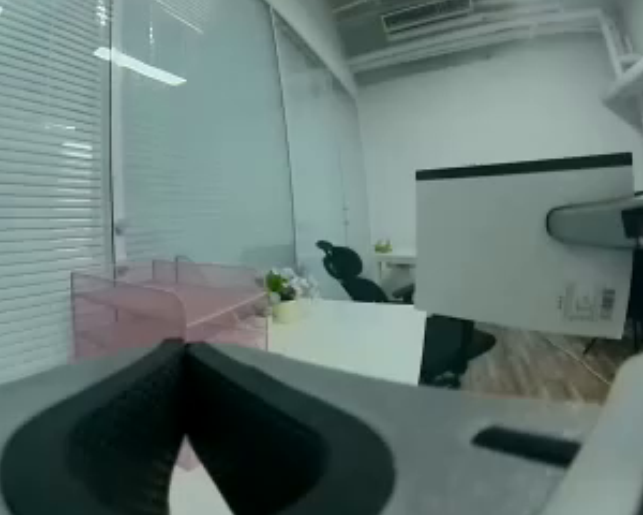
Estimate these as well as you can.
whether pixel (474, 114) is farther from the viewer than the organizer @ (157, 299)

Yes

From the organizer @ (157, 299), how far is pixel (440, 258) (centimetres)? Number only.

36.3

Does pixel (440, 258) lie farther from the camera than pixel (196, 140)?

No

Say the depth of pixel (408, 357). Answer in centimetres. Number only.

92.5

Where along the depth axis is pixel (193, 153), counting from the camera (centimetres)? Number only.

92.0

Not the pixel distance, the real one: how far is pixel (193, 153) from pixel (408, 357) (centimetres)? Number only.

85.5

